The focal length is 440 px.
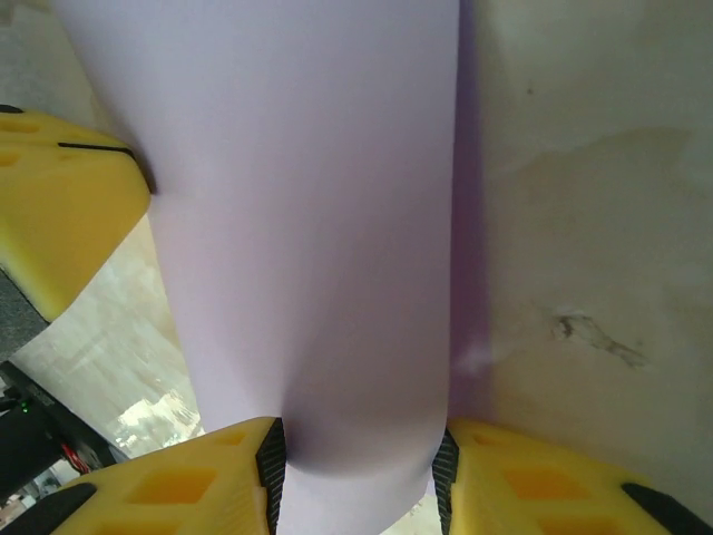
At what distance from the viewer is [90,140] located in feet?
0.359

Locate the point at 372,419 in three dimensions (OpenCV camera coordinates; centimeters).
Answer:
(0.4, 3.4, 10.1)

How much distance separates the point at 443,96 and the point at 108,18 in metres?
0.081

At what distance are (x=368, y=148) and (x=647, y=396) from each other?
5.8 cm

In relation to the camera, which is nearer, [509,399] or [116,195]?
[509,399]

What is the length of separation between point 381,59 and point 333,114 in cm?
1.2

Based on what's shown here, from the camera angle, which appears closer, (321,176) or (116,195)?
(321,176)

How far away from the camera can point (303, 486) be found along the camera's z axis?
124 mm

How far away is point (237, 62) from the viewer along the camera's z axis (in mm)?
79

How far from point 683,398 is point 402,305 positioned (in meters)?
0.045

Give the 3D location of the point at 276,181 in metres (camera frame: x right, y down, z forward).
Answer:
(-0.016, -0.018, 0.087)

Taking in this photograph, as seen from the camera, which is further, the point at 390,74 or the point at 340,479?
the point at 340,479

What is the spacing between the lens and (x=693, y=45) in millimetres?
45

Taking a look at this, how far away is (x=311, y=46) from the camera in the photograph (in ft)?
0.226

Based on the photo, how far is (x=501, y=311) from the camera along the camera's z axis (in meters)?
0.074

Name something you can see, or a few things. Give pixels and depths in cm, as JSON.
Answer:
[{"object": "bowed paper", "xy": [312, 222], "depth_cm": 8.6}]

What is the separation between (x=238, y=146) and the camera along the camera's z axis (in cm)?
8.9

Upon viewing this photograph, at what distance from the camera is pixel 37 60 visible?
12.1 centimetres
